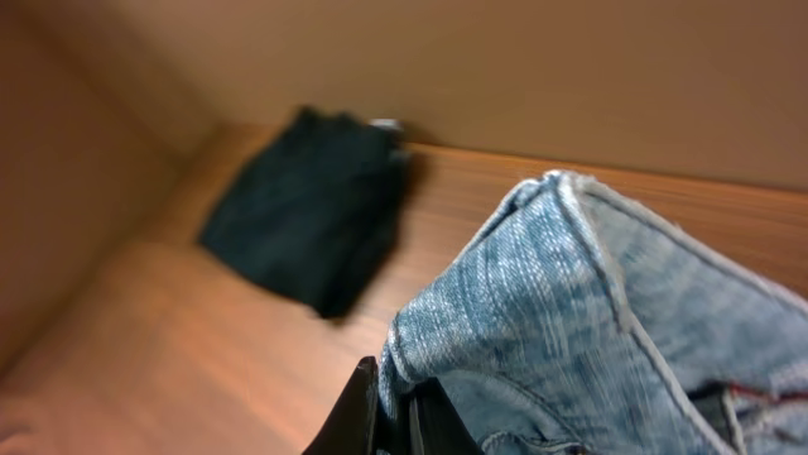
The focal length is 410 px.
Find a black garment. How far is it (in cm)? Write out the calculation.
Pixel: (301, 223)
Edges: (264, 285), (372, 127)
Apparent size = √((372 − 264)² + (285 − 127)²) = 191 px
Real size ≈ 22.9 cm
Distance = focal length × real size / apparent size = 410 × 22.9 / 191 = 49.2 cm
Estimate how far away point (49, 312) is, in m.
0.669
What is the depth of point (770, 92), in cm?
28.0
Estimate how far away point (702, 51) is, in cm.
27.7
